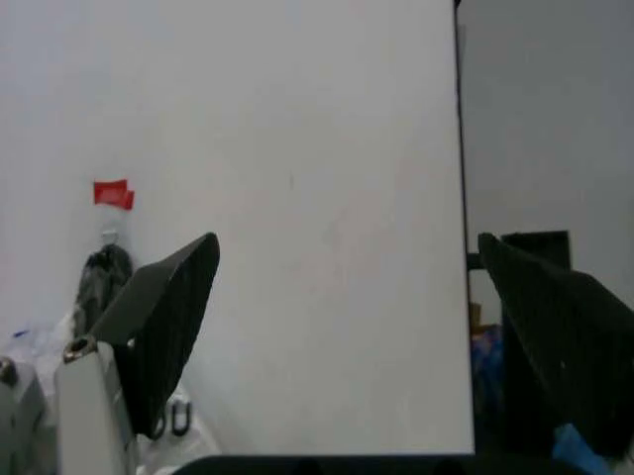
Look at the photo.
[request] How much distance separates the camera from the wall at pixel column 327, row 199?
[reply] The camera sees the wall at pixel column 327, row 199 at a depth of 17.9 inches.
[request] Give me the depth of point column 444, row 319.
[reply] The depth of point column 444, row 319 is 17.8 inches.
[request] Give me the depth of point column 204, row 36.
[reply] The camera sees point column 204, row 36 at a depth of 18.3 inches.
